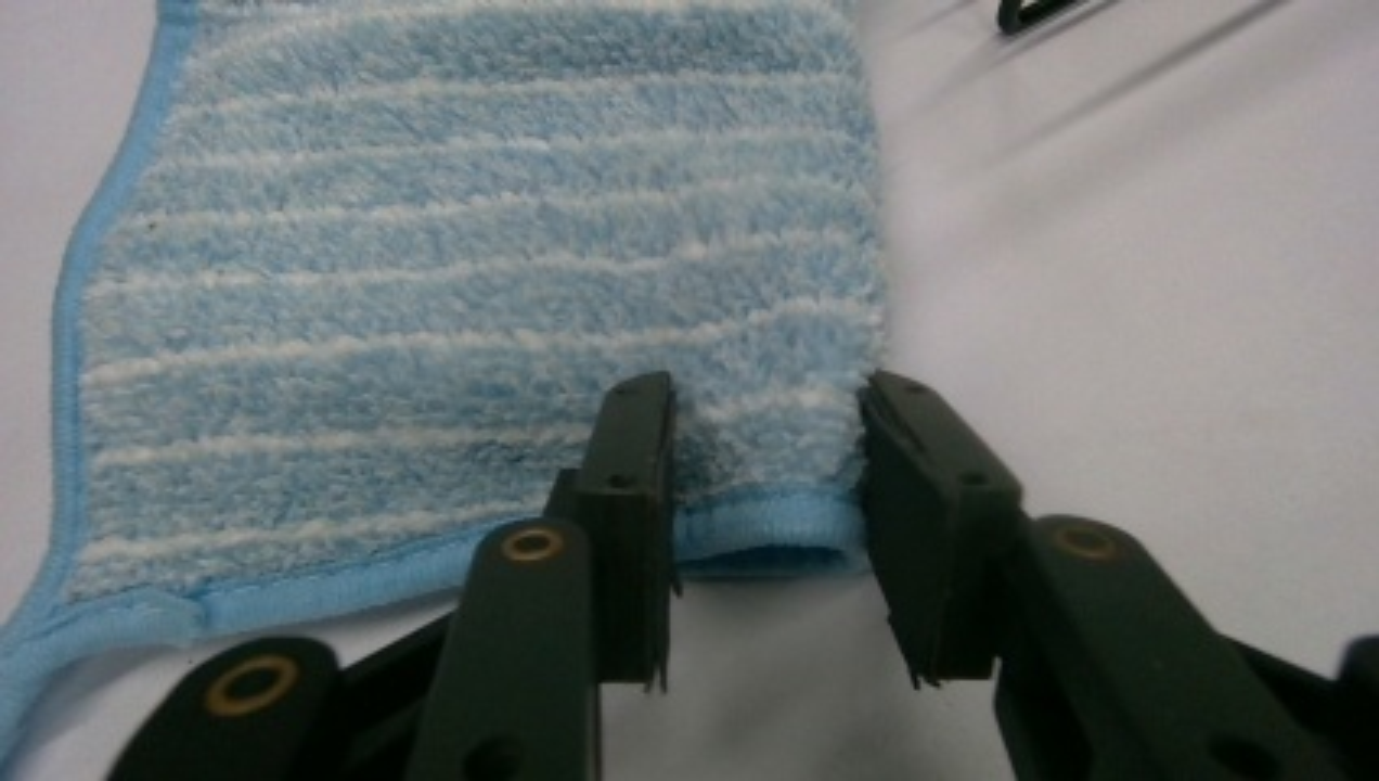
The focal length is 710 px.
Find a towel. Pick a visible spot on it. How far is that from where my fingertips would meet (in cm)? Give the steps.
Where the fingertips would meet: at (750, 437), depth: about 11.4 cm
Towel: at (473, 278), depth: about 10.5 cm
Ahead = object depth - fingertip depth = 10.5 - 11.4 = -0.9 cm
Right of the fingertips: about -4.2 cm
Down from the fingertips: about -2.4 cm
Distance = sqrt(ahead^2 + right^2 + down^2) = sqrt((-0.9)^2 + (-4.2)^2 + (-2.4)^2) = 4.9 cm
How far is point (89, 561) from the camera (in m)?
0.101
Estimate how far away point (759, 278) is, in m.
0.098
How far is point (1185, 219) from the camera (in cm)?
13.2
